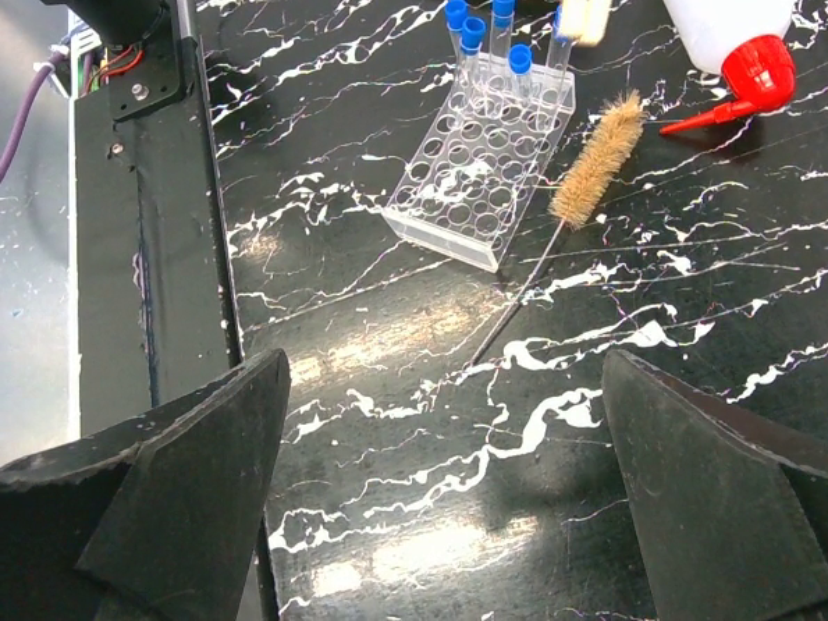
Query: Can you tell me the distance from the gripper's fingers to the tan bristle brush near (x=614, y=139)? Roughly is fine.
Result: 25 cm
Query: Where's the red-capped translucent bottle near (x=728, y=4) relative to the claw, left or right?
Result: right
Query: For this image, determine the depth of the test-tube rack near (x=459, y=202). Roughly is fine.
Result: 37 cm
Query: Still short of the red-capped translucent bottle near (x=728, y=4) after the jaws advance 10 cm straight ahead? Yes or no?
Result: yes
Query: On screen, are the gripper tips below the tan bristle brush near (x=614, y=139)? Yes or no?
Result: yes
